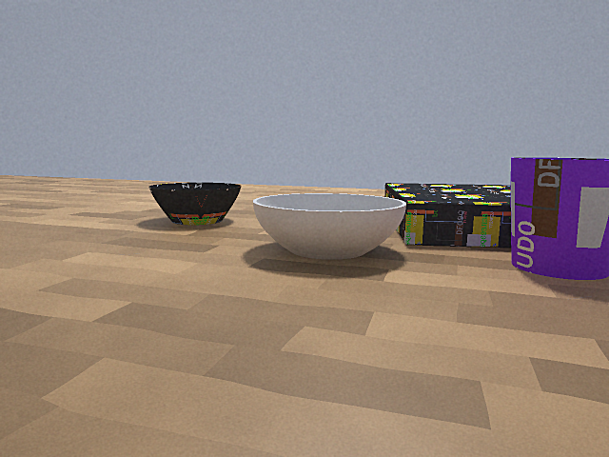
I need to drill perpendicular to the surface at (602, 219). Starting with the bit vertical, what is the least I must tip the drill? 85 deg
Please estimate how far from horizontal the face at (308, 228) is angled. 66 deg
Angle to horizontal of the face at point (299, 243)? 46 deg
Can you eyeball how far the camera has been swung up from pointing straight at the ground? 80 deg
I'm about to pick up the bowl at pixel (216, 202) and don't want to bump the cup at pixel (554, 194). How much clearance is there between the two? 8.7 inches
